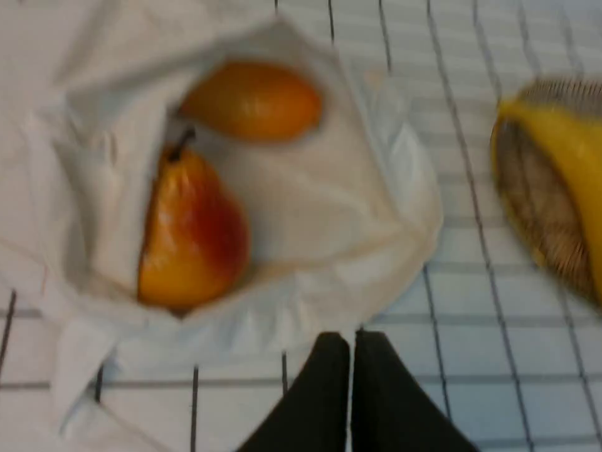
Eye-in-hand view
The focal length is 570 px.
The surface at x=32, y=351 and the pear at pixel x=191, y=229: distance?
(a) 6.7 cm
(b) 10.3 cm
(b) 10.3 cm
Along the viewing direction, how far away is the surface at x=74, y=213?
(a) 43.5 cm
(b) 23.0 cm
(b) 23.0 cm
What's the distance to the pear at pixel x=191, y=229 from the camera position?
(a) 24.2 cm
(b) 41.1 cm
(a) 24.2 cm
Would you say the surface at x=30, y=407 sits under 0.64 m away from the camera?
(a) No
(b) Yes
(b) Yes
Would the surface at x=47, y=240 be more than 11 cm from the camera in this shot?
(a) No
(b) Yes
(b) Yes
